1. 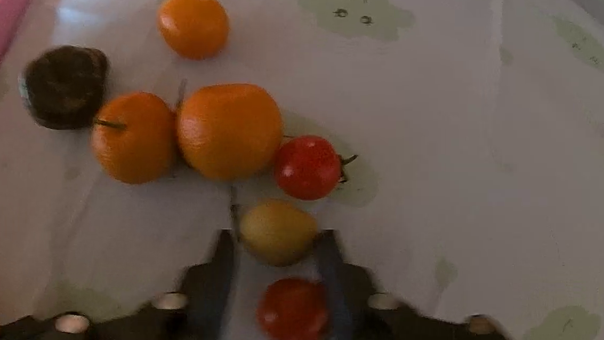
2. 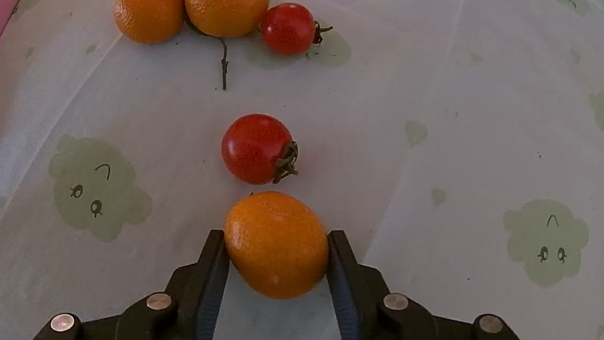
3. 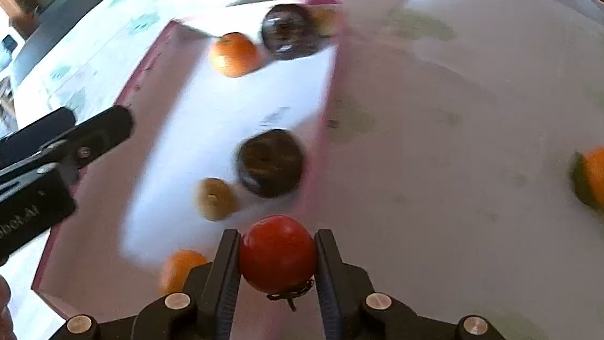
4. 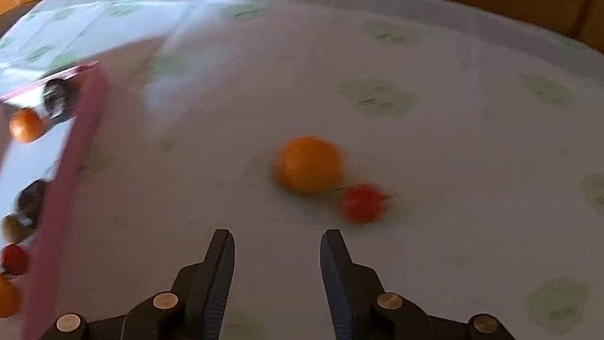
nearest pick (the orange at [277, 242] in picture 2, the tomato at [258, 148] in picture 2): The orange
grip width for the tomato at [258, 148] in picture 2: 2.7 cm
